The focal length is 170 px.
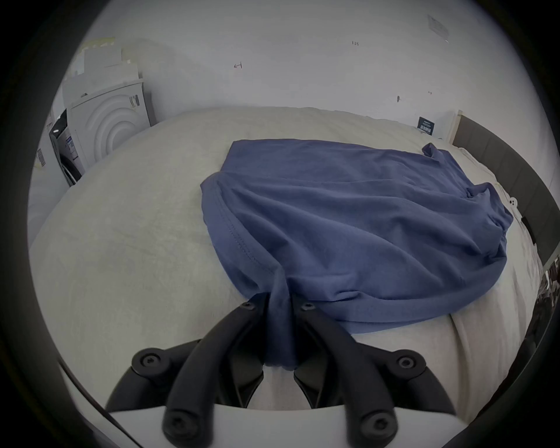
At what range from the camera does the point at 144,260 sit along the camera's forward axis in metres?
0.114

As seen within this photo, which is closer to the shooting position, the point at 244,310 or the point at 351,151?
the point at 244,310

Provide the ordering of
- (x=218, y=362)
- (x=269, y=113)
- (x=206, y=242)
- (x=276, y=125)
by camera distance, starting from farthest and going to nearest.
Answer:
1. (x=269, y=113)
2. (x=276, y=125)
3. (x=206, y=242)
4. (x=218, y=362)

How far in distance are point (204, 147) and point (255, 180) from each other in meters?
0.177

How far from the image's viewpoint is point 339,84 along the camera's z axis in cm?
67.7

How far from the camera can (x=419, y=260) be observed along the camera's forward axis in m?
0.110

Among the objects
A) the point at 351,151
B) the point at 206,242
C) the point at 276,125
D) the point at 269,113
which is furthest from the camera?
the point at 269,113

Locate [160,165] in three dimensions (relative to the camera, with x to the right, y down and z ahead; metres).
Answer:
(-0.210, -0.103, 0.231)

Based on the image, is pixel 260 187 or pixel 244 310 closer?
pixel 244 310

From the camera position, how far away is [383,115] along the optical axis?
0.770 m

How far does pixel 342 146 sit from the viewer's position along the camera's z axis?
0.831ft

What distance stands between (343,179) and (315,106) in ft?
2.867

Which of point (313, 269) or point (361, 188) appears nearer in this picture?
point (313, 269)

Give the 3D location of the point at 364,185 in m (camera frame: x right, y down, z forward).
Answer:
(0.097, -0.045, 0.173)

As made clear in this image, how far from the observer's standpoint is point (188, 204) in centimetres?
16.3

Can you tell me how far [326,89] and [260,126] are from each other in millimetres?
703

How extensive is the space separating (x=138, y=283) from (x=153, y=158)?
0.282m

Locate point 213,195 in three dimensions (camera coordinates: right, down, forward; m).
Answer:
(-0.065, -0.028, 0.152)

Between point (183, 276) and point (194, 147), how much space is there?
0.267 m

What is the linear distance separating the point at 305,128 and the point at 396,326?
1.314 feet

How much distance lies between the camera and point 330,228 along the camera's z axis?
0.125 metres

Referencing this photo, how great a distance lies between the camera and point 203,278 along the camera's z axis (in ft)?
0.360

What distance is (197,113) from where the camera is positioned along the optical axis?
24.49 inches
